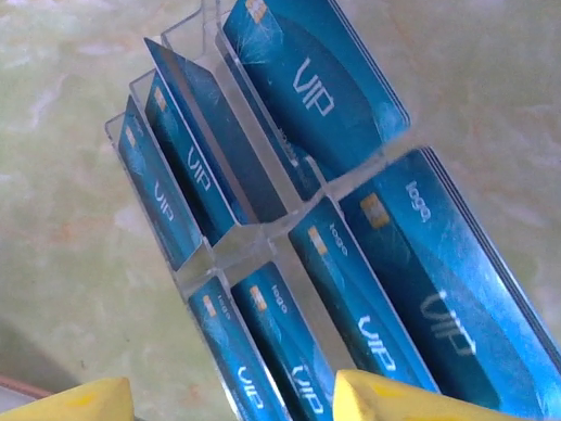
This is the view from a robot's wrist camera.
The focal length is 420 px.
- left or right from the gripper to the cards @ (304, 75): Right.
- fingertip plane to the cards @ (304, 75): 0.095 m.
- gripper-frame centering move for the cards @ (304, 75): Right 0.028 m, then up 0.058 m.
